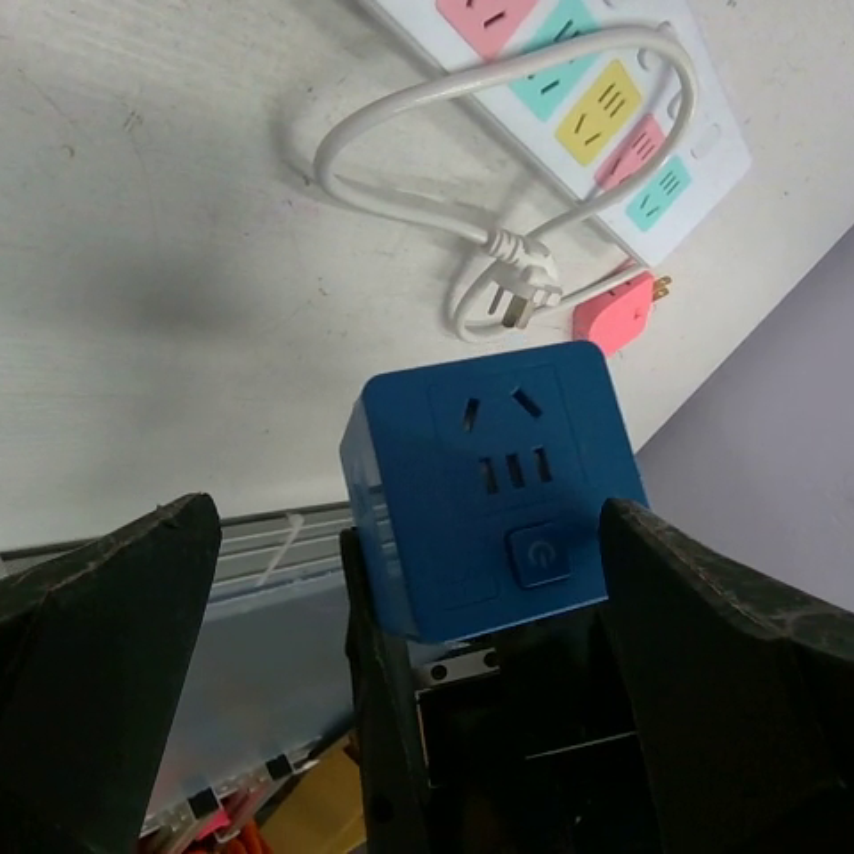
How far from the tips of my gripper is the white power strip @ (589, 120)? Answer: approximately 19.5 centimeters
For the next grasp on the pink plug @ (612, 319), shift left or shift right? Answer: right
What's the remaining forward stroke to the pink plug @ (612, 319)? Answer: approximately 26.5 centimeters
How far away from the fingertips is the blue plug @ (483, 463)? Answer: approximately 2.0 centimeters
